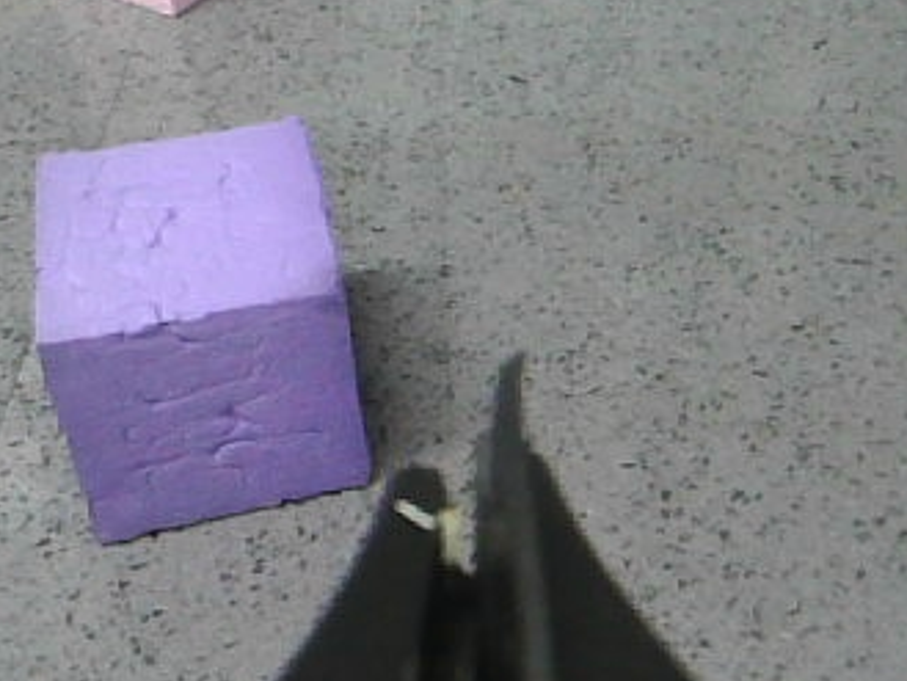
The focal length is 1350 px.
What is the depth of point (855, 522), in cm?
28.1
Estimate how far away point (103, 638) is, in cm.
27.1
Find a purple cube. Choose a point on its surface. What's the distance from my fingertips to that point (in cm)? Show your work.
Where the fingertips would meet: at (480, 566), depth ≈ 11.7 cm
Purple cube: at (194, 321), depth ≈ 25.7 cm
Ahead = object depth - fingertip depth = 25.7 - 11.7 = 14.0 cm
Right of the fingertips ≈ -5.1 cm
Down from the fingertips ≈ -0.8 cm
Straight-line distance = √(ahead² + right² + down²) = √(14.0² + (-5.1)² + (-0.8)²) = 14.9 cm
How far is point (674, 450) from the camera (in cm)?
29.8
